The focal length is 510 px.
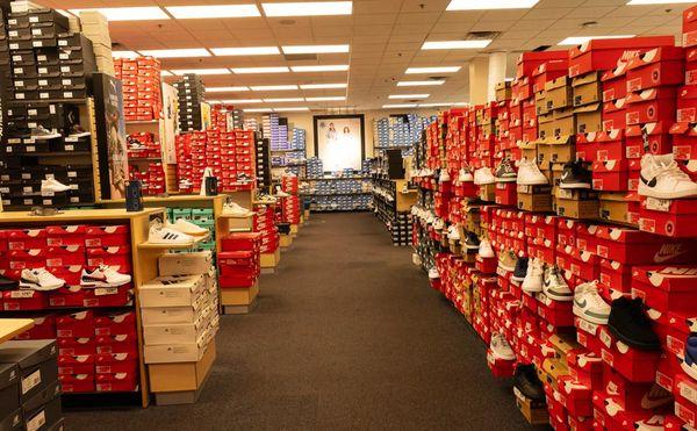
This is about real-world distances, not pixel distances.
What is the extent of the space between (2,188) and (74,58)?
135 centimetres

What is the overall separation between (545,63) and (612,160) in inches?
41.6

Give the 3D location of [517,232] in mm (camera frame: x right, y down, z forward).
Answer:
(1198, 123, 3594)

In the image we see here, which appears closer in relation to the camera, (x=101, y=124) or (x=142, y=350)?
(x=142, y=350)

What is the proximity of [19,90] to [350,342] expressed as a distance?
3788 millimetres

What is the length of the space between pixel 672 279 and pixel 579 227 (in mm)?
782

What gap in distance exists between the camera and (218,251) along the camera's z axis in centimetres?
573

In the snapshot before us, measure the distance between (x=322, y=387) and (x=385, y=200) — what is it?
30.8 feet

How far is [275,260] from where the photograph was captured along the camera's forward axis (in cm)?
835

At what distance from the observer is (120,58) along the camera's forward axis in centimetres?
728

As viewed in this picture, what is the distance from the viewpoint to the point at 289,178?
1264 cm

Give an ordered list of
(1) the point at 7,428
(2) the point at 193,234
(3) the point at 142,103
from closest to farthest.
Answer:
(1) the point at 7,428 < (2) the point at 193,234 < (3) the point at 142,103

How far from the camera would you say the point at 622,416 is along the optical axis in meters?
2.20

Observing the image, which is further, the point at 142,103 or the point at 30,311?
the point at 142,103

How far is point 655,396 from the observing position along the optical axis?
7.29ft

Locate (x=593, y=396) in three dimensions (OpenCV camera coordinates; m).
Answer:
(1.18, 0.88, 2.46)

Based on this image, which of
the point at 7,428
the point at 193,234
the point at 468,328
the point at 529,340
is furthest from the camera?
the point at 468,328

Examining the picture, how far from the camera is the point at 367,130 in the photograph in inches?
779

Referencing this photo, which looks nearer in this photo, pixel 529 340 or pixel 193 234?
pixel 529 340

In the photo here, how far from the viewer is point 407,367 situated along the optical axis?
13.2ft

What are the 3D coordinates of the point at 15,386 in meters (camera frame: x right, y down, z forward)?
(-1.40, 0.72, 2.13)

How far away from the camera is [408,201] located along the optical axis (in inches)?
406

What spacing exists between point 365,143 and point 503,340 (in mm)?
16452
